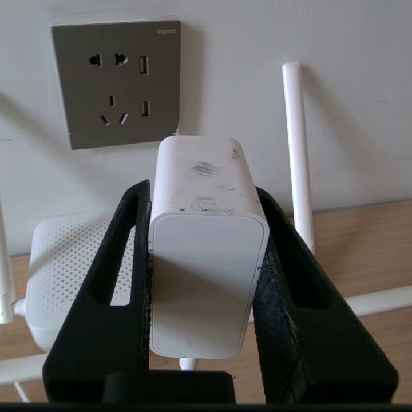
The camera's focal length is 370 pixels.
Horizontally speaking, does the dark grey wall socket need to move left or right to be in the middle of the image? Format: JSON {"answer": "right"}
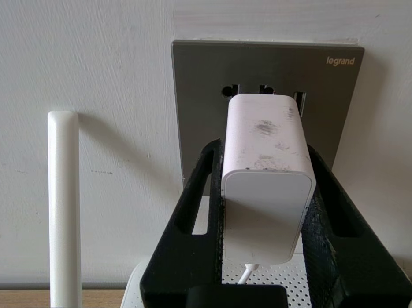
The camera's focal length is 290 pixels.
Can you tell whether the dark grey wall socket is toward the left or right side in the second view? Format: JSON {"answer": "right"}
